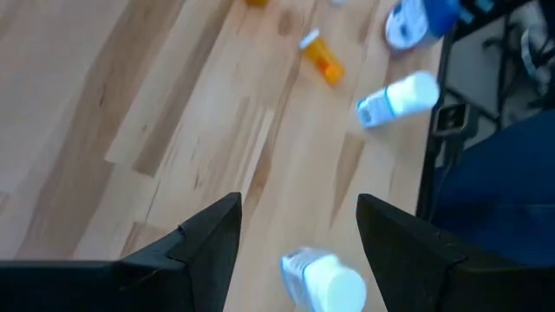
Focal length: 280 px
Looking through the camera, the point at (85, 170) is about 10 in away.
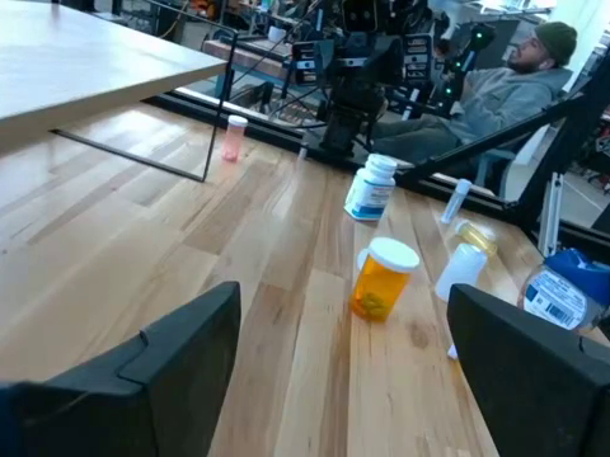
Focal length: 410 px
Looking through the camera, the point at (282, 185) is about 23 in away.
